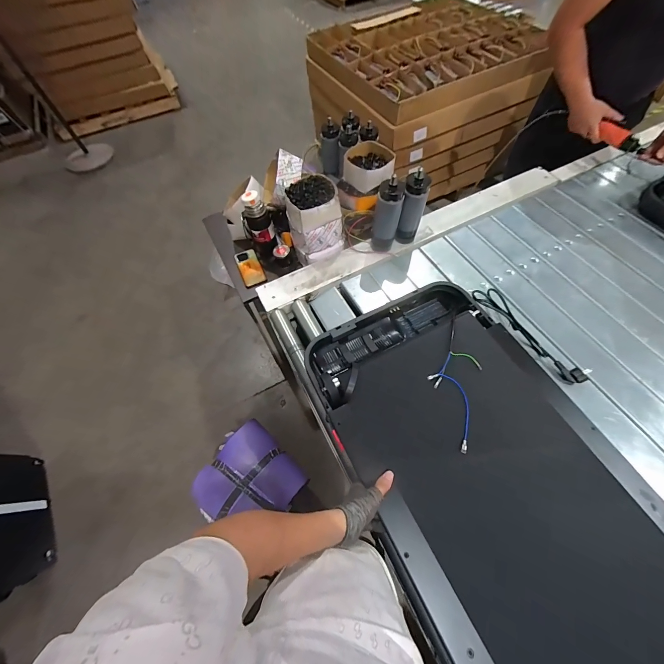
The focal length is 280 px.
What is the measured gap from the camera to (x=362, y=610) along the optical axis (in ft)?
1.180

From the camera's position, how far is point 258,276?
0.964m

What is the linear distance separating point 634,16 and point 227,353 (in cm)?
188.6

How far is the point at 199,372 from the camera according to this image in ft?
5.139

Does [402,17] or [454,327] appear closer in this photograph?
[454,327]

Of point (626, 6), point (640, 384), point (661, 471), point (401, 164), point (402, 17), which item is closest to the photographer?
point (661, 471)

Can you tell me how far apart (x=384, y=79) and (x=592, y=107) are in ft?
2.997

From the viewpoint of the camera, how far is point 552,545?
0.680m

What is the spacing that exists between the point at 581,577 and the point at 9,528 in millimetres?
1742

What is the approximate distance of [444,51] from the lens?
149.7cm

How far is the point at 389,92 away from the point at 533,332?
1331 millimetres

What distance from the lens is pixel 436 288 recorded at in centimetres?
79.2

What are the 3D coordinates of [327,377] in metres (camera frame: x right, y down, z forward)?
(-0.010, 0.106, 0.661)

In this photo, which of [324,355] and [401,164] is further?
[401,164]

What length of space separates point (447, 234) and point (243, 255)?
71.5 centimetres

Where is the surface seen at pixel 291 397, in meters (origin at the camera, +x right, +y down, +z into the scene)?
(-0.202, 0.328, 1.416)

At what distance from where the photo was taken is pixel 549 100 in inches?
43.99

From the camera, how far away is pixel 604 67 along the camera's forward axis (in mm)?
880

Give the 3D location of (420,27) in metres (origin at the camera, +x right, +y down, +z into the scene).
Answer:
(0.518, -1.776, 1.655)

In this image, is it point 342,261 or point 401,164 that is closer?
point 342,261

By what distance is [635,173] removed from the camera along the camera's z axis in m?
1.033

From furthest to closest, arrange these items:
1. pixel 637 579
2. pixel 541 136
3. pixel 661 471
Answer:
1. pixel 541 136
2. pixel 661 471
3. pixel 637 579

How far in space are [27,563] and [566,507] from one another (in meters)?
1.757
